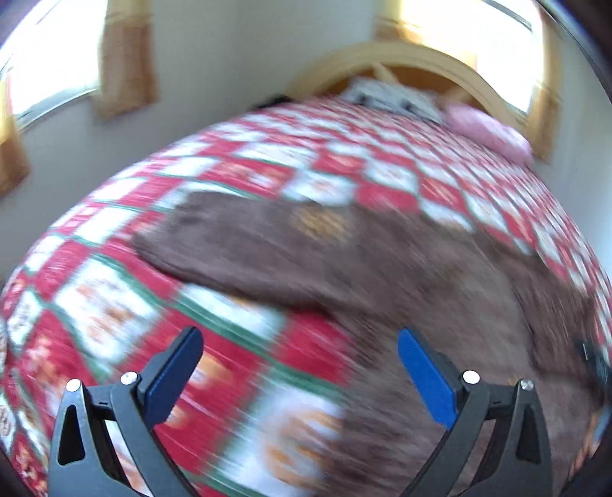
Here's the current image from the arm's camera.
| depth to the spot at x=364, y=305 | 16 cm. |
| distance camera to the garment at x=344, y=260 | 20 cm. |
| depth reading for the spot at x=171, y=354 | 8 cm. |
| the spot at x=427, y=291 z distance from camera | 18 cm. |
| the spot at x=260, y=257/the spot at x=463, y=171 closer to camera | The spot at x=260, y=257. |
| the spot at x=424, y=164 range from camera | 42 cm. |
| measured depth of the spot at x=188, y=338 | 9 cm. |
